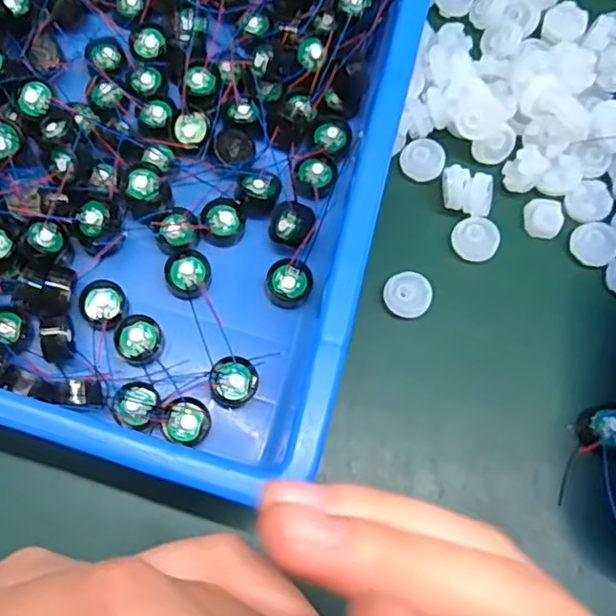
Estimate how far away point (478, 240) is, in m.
0.297
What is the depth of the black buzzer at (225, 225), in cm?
29.8
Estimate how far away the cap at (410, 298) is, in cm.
29.3
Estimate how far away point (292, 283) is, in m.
0.283
